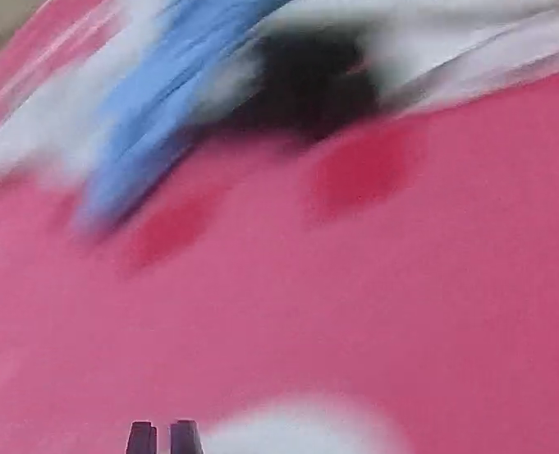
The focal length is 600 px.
(1) i need the depth for point (84, 204)
Solution: 29.2 centimeters
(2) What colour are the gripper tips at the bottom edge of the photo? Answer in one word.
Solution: Black
(3) Please tell me the depth of point (410, 141) as seen from the camera.
Solution: 23.2 centimeters
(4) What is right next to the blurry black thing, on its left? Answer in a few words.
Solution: A blurry blue and white thing
(5) How much more distant than point (539, 386) is point (419, 238)?
Solution: 5.4 centimeters
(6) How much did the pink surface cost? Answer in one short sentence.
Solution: The photo can't show what it cost.
